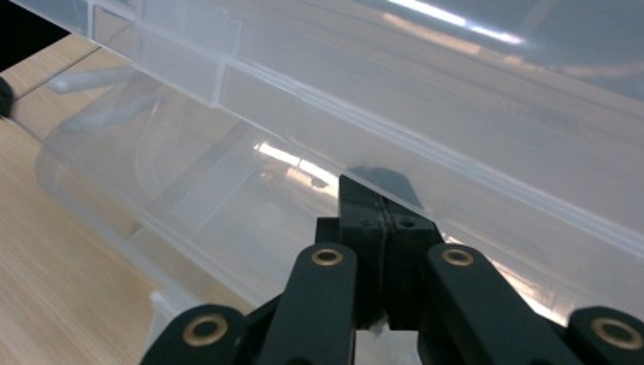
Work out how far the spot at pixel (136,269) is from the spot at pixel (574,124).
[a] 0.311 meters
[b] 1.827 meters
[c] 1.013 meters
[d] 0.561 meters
a
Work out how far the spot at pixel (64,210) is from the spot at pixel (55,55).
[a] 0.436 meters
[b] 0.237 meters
b
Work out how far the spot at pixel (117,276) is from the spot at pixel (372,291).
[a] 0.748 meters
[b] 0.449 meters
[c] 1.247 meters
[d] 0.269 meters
d
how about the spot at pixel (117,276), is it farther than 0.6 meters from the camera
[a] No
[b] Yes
a
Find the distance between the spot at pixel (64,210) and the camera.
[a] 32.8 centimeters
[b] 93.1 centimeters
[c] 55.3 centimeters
a
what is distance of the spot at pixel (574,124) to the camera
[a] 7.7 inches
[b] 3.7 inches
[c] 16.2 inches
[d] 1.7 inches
a
